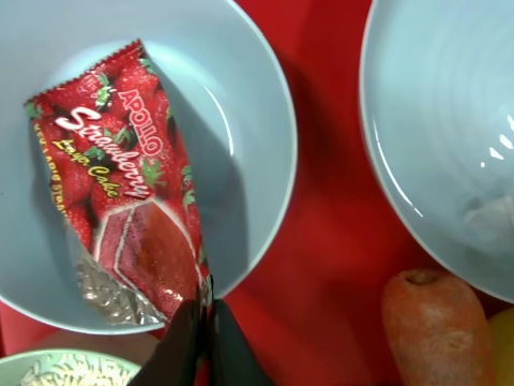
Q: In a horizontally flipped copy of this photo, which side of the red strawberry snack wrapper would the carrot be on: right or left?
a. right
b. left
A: b. left
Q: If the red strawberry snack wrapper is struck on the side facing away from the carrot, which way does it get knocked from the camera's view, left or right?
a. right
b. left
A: a. right
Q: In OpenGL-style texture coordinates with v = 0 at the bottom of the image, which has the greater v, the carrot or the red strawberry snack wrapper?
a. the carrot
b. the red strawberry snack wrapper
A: b. the red strawberry snack wrapper
